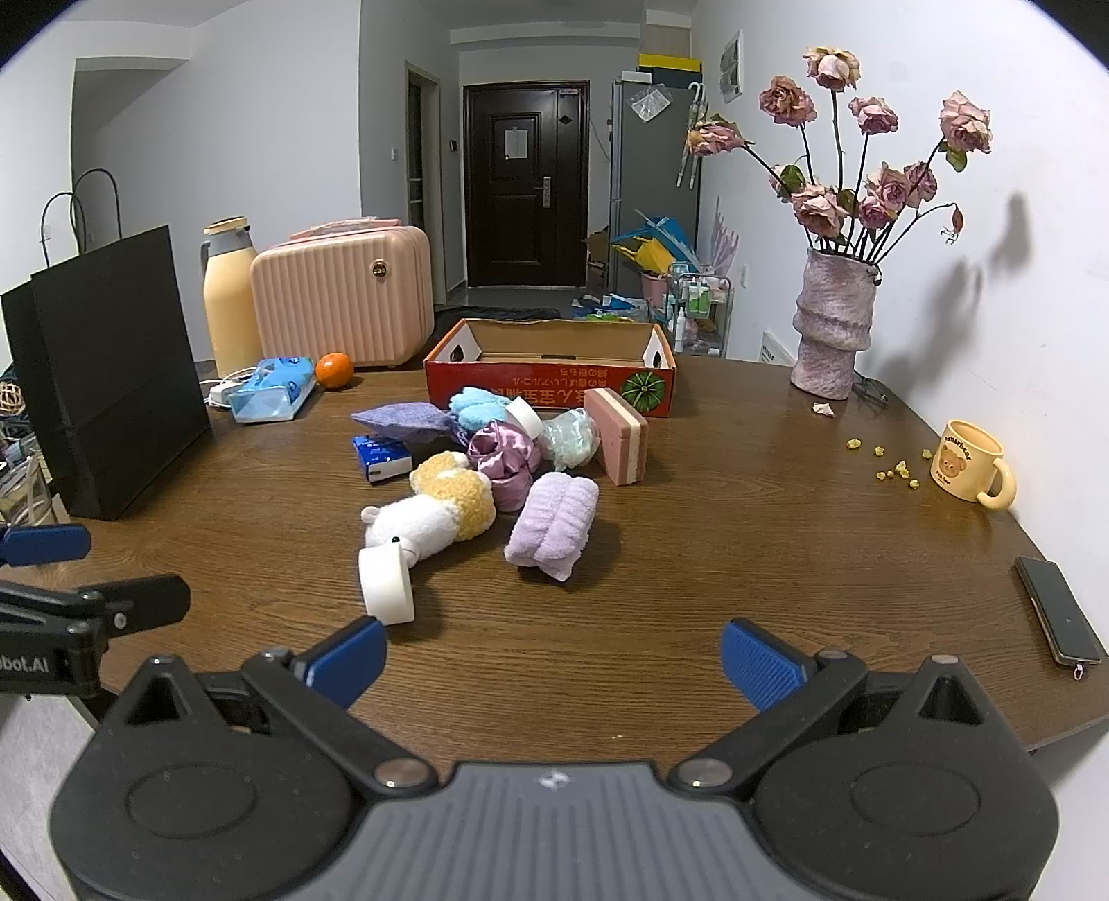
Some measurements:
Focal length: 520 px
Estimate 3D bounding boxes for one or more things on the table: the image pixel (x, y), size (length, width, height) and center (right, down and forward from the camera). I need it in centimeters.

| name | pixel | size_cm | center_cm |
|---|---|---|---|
| white tape roll | [384, 575] | [4.1, 3.5, 6.0] | [-12.2, 10.5, 35.9] |

